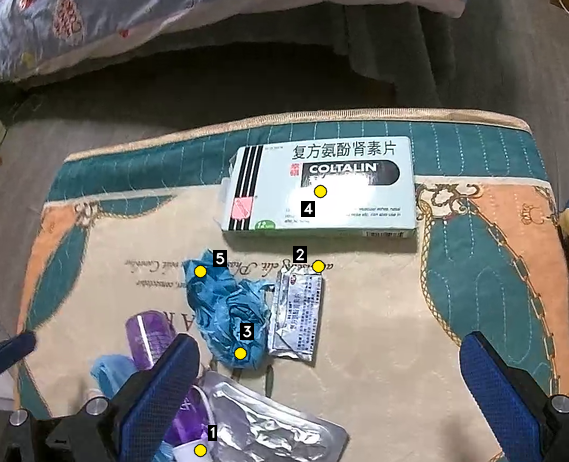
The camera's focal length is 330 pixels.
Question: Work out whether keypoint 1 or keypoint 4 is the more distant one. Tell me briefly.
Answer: Keypoint 4, I'd say.

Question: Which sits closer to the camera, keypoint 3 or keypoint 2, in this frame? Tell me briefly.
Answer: Keypoint 3 is the nearer one.

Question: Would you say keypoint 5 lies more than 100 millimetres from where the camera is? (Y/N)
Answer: Y

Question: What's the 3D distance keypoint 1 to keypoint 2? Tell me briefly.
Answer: Around 141 millimetres.

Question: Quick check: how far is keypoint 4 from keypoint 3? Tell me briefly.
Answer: About 113 millimetres.

